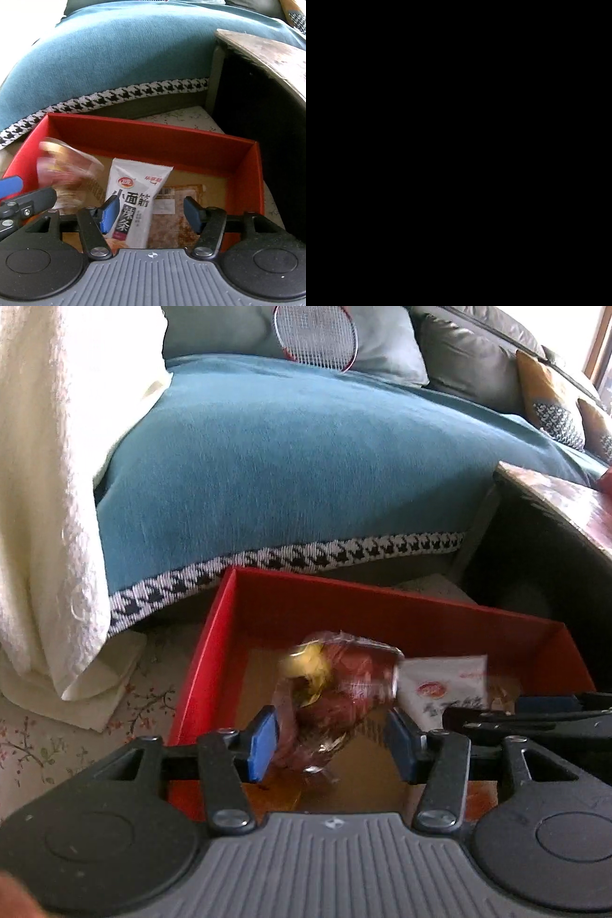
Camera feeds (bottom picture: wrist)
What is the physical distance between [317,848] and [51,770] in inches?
8.72

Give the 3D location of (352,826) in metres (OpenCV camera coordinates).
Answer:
(0.008, 0.040, 0.057)

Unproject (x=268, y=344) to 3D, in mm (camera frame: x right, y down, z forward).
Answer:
(-86, -532, 548)

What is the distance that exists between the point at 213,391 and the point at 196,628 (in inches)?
9.00

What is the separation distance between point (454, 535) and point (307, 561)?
0.178 meters

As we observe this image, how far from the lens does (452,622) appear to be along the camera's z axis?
0.253 metres

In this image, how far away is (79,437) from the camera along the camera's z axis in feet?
0.429

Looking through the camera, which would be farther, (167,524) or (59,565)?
(167,524)

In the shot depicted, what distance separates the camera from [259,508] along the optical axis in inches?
8.81

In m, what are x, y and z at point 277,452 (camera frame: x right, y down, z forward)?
(-0.020, -0.106, 0.219)

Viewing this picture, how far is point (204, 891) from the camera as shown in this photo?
40 millimetres

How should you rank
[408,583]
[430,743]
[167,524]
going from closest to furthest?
[430,743] < [167,524] < [408,583]

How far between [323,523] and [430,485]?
11.0cm

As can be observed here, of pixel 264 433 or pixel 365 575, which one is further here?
pixel 365 575

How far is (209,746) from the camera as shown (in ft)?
0.297

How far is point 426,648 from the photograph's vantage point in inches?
10.61

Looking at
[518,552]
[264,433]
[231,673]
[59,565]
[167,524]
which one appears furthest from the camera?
[518,552]

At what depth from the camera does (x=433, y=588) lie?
0.369 metres

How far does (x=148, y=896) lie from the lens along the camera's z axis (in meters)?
0.036

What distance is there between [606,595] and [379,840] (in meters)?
0.302

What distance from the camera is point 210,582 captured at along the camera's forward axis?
23.7 cm

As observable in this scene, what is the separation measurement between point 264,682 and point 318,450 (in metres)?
0.171

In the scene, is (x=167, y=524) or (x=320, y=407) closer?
(x=167, y=524)
